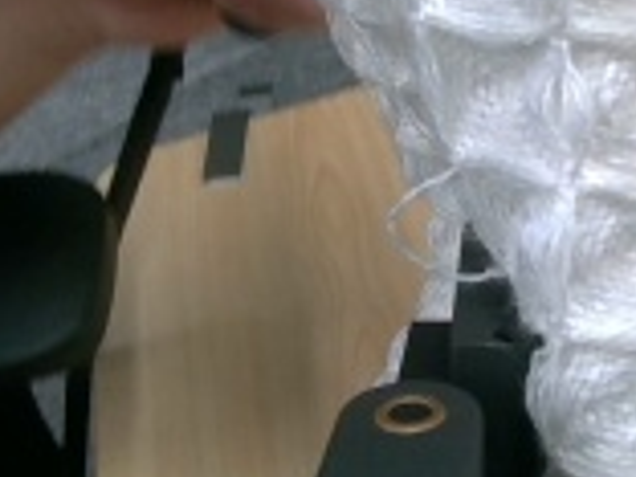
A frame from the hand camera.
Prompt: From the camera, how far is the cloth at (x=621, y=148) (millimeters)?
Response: approx. 71 millimeters

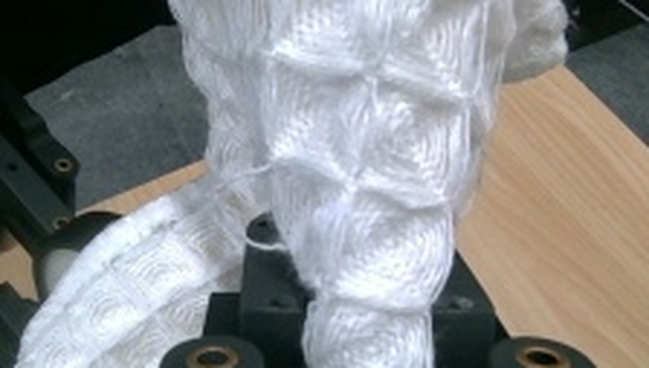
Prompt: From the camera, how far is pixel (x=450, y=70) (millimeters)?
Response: approx. 75 millimeters

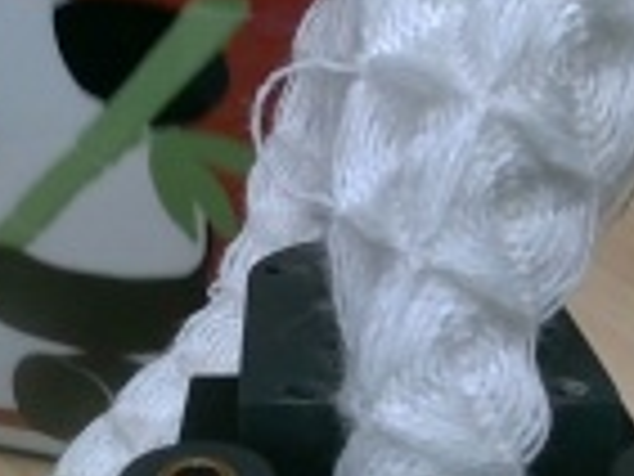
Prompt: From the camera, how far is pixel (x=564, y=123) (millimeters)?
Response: approx. 74 millimeters

